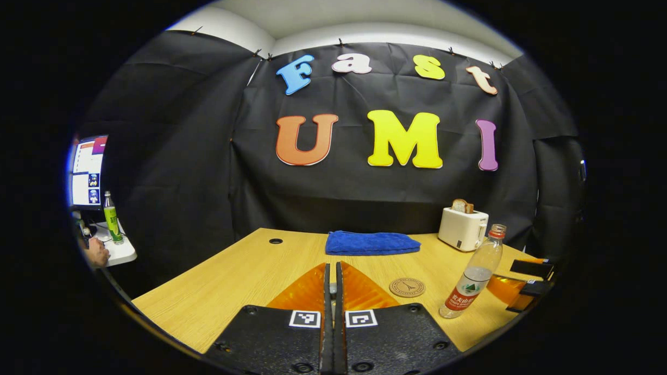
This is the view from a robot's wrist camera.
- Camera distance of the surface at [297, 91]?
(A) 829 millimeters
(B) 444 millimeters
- (A) 829 millimeters
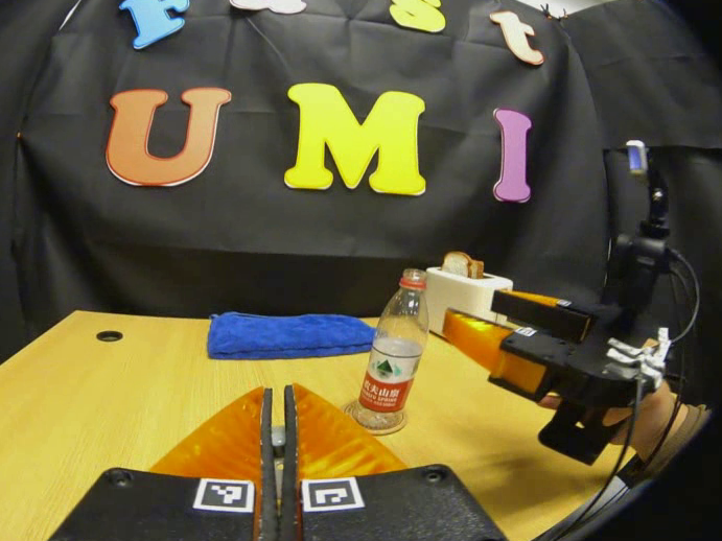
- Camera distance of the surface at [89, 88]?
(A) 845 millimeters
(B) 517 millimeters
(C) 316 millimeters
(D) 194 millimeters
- (B) 517 millimeters
